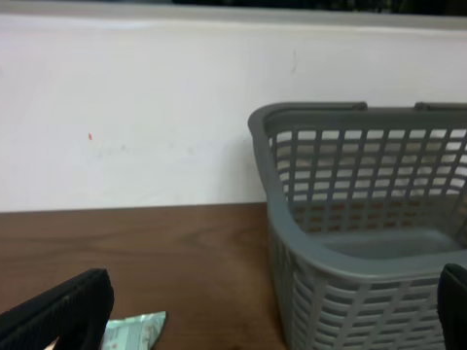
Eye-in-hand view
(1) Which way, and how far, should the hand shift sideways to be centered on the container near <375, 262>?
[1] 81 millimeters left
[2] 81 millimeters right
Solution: 2
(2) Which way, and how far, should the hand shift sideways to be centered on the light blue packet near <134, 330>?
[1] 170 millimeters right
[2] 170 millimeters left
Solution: 2
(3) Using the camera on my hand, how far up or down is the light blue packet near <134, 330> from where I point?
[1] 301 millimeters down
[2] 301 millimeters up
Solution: 1
